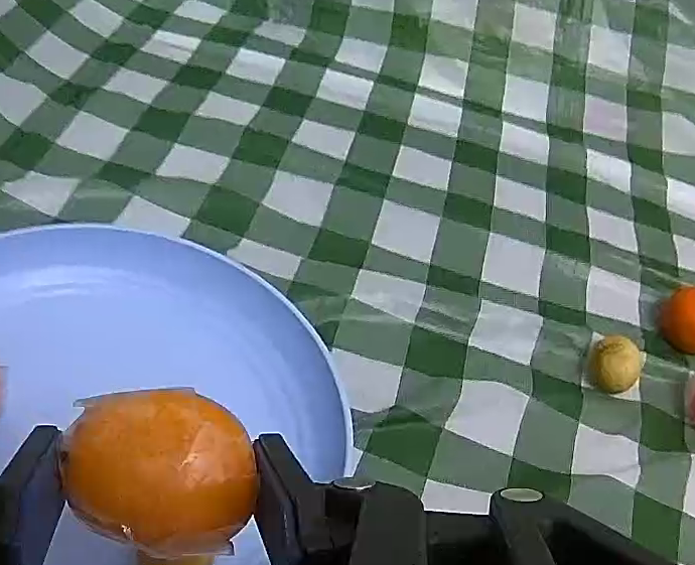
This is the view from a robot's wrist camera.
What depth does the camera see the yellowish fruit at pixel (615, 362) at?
34.3 cm
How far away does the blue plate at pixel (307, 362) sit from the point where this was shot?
29.8 cm
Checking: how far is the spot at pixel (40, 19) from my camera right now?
44.3 cm
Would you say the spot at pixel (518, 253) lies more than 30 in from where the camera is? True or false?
false
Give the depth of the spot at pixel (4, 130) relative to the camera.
38.2 cm
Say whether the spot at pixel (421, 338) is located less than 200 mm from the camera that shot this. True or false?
false
